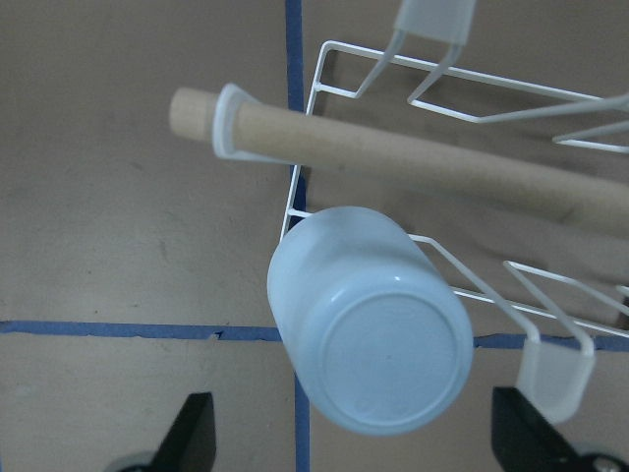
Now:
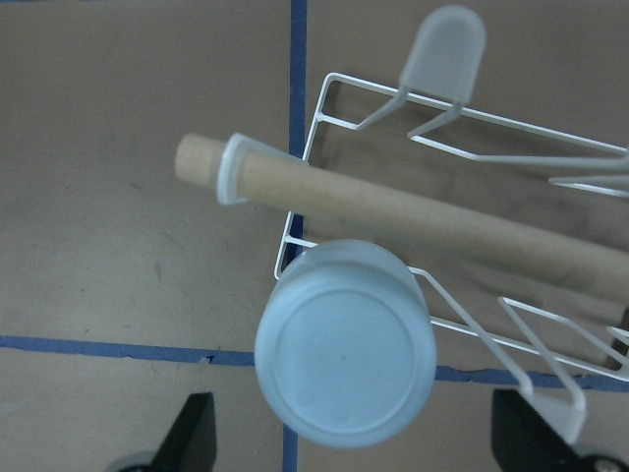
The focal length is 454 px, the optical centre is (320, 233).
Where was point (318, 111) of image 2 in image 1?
[316, 81]
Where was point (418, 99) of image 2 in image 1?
[412, 63]
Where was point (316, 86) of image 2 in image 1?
[314, 55]
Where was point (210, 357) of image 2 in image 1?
[219, 333]
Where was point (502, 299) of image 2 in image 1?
[508, 263]
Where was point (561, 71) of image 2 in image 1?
[562, 27]
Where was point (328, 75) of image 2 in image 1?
[325, 43]
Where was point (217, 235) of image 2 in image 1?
[220, 211]
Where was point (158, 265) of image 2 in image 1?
[163, 244]
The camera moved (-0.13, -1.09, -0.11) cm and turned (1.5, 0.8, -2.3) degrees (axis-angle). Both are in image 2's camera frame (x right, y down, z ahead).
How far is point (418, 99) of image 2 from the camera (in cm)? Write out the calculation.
In image 1: (412, 63)
Lens distortion: small
With the camera's turn undone = (412, 63) rotated by (-1.5, -0.8, 2.3) degrees = (411, 81)
Disparity in y = 81 - 99 = -18 px
Pixels from centre = 81 - 233 = -152 px
Depth = (focal length · move down - pixels from centre · move ahead) / disparity = (454 · (-1.09) - (-152) · (-0.11)) / (-18) = (-494.86 - 16.72) / (-18) = -511.58 / (-18) = 28.4 cm
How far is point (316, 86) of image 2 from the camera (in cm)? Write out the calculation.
In image 1: (314, 55)
Lens distortion: small
With the camera's turn undone = (314, 55) rotated by (-1.5, -0.8, 2.3) degrees = (315, 68)
Disparity in y = 68 - 86 = -18 px
Pixels from centre = 68 - 233 = -165 px
Depth = (focal length · move down - pixels from centre · move ahead) / disparity = (454 · (-1.09) - (-165) · (-0.11)) / (-18) = (-494.86 - 18.15) / (-18) = -513.01 / (-18) = 28.5 cm
